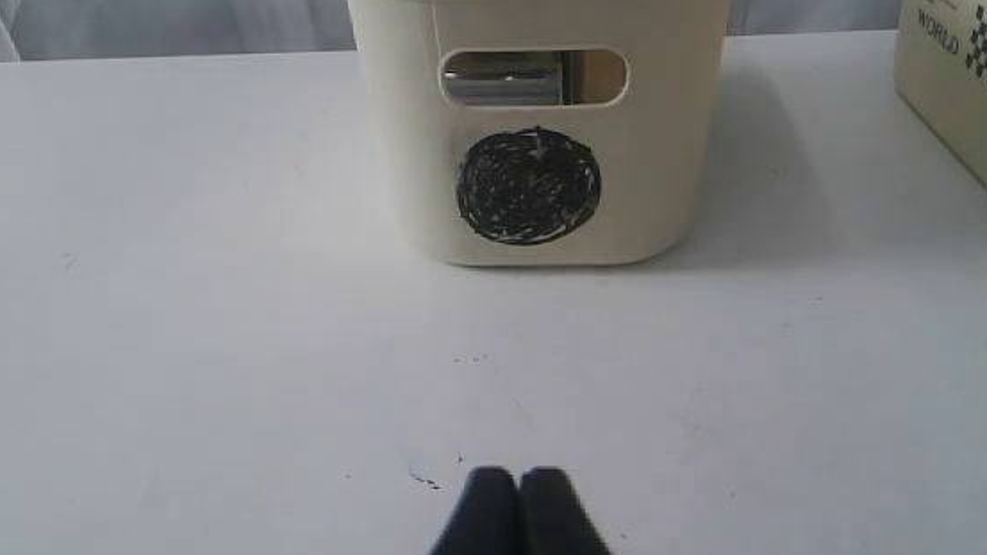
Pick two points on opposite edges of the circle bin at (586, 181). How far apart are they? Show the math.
Real size ≈ 15.8 cm
Edge pixels: (366, 87), (716, 87)
Size in the image = 716 − 366 = 350 px
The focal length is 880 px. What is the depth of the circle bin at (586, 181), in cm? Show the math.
Distance from the camera = focal length × real size / size in the image = 880 × 15.8 / 350 = 39.7 cm
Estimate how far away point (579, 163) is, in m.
0.398
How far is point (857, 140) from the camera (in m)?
0.543
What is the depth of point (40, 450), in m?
0.350
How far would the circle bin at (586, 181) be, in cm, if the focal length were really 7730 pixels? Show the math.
Distance from the camera = focal length × real size / size in the image = 7730 × 15.8 / 350 = 349.0 cm
